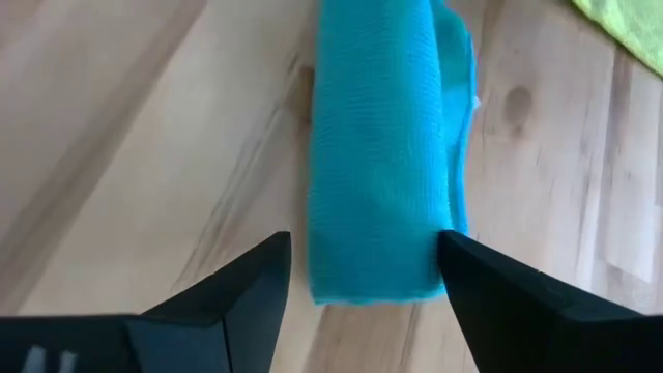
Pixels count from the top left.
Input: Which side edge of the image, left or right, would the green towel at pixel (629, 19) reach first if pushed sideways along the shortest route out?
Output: Right
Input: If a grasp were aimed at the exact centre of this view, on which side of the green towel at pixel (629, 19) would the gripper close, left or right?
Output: Left
